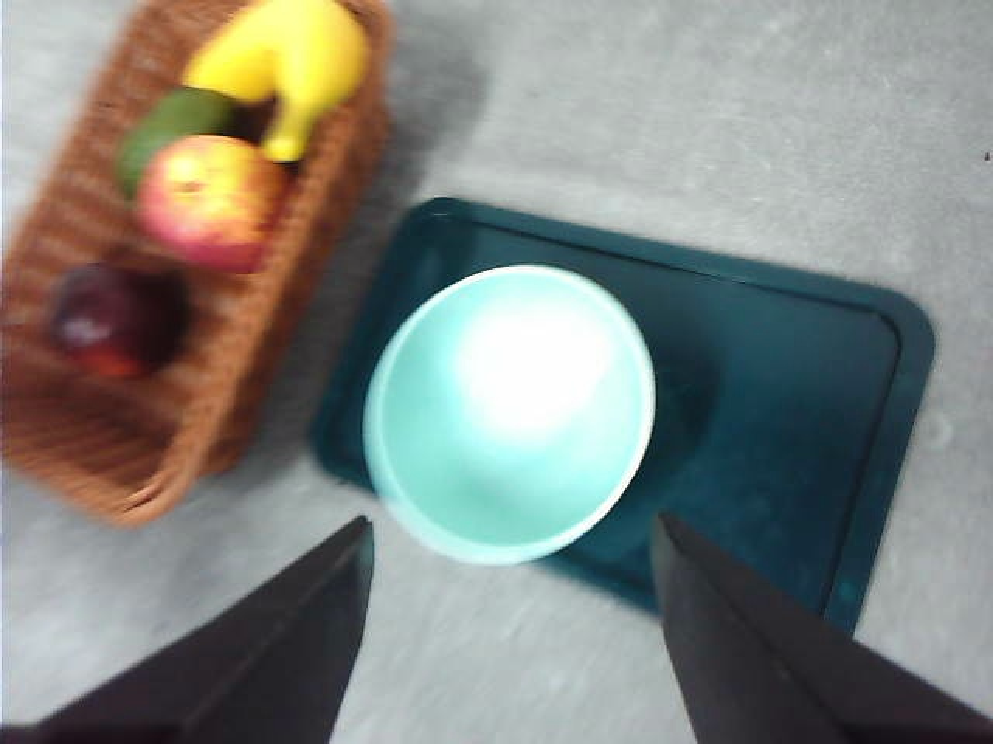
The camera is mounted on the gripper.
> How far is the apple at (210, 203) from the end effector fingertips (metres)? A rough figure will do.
0.29 m
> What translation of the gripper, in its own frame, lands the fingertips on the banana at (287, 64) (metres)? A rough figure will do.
0.10 m to the left, 0.09 m up and 0.24 m forward
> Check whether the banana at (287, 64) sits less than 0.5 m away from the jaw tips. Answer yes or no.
yes
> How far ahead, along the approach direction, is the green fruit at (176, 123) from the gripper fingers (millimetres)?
297 mm
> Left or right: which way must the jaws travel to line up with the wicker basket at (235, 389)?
left
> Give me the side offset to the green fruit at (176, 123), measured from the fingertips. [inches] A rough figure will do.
7 in to the left
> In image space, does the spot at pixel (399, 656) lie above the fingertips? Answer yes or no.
no
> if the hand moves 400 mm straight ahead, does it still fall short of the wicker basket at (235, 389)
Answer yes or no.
no
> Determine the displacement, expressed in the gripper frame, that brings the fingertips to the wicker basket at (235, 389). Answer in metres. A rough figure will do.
0.13 m to the left, 0.06 m down and 0.20 m forward
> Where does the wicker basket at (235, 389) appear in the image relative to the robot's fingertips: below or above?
above
